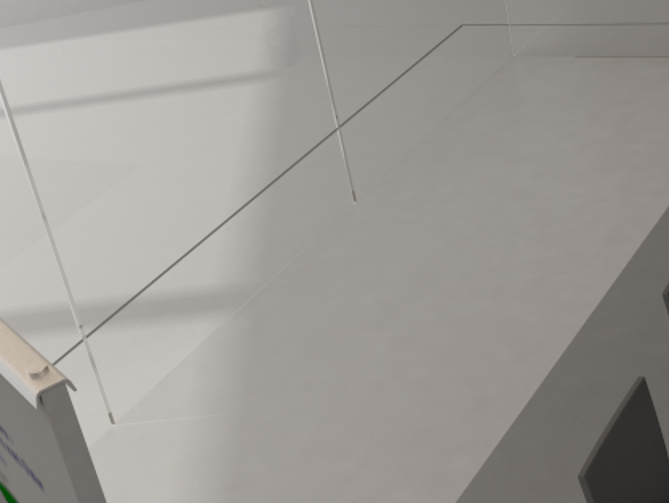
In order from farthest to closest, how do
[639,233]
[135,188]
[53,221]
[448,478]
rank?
[639,233] → [135,188] → [53,221] → [448,478]

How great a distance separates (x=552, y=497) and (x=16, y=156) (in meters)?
2.14

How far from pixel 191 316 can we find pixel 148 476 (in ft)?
2.92

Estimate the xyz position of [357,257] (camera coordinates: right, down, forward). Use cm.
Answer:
(10, 2, 627)

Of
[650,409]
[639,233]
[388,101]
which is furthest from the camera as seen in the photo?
[388,101]

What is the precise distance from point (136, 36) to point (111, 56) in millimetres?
164

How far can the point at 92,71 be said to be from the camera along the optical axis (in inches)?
204

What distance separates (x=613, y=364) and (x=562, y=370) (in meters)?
0.18

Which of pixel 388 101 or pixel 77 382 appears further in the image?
pixel 388 101

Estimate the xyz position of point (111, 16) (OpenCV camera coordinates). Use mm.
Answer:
(-818, -861, 5255)

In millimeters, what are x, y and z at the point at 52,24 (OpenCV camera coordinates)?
(-984, -790, 5003)

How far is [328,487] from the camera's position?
478cm

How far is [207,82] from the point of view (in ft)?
18.9

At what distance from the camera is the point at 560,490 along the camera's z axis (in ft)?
14.7

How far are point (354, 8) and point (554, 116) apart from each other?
1.26m

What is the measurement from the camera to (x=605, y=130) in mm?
6930

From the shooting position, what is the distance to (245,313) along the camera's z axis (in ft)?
19.7

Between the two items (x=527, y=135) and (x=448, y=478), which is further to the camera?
(x=527, y=135)

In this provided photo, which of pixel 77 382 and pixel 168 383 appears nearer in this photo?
pixel 77 382

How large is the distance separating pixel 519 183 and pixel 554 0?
165 centimetres

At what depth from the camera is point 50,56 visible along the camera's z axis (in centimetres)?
501

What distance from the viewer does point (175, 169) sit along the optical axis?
5.63 m

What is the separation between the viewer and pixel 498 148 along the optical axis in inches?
276
